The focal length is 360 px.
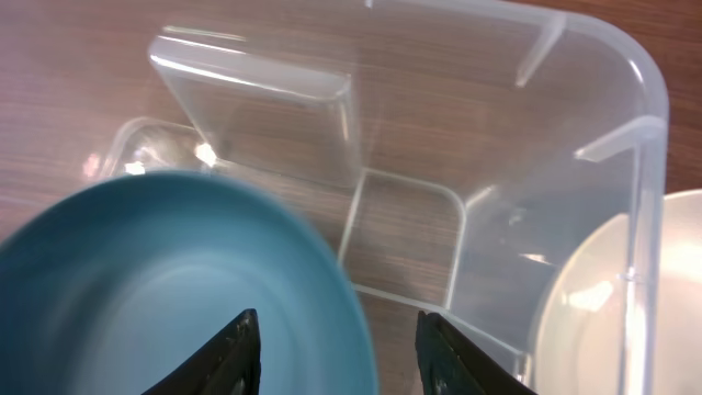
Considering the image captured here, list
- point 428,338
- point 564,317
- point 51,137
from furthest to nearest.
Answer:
point 51,137 → point 564,317 → point 428,338

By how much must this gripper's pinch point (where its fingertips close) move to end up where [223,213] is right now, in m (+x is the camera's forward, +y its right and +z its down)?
(0.089, -0.064, -0.026)

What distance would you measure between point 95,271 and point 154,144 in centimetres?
10.0

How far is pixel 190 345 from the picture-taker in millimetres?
187

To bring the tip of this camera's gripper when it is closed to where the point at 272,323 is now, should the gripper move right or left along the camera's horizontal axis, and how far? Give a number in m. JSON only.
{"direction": "left", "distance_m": 0.039}

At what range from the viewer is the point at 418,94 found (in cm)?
25.3

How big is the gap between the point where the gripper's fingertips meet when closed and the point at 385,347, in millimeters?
127

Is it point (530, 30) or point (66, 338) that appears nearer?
point (66, 338)

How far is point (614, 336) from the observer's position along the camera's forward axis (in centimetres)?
20.4

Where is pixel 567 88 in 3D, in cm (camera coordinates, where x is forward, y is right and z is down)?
(25.0, 15.6, -7.6)

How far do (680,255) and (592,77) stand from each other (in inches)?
5.09

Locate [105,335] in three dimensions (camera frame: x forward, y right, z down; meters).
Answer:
(0.185, -0.127, 0.073)

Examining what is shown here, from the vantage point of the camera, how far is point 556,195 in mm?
229

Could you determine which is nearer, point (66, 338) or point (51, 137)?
point (66, 338)

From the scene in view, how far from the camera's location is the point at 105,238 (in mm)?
181

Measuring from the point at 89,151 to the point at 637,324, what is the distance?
0.372 metres

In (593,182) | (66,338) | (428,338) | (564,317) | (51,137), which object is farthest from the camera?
(51,137)

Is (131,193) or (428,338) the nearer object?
(428,338)

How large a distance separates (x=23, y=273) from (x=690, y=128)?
0.397 meters

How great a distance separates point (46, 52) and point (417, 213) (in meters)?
0.313

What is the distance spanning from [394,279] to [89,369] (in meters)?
0.169

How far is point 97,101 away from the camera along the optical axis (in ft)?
0.866

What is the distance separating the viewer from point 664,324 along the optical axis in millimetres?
205

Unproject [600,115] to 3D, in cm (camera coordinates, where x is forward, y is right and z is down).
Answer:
(24.3, 17.5, -5.5)

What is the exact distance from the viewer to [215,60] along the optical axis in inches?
6.07

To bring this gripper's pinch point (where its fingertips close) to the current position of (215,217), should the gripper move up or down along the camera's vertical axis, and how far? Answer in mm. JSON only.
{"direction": "up", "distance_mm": 23}

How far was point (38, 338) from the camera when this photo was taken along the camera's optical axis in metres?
0.169
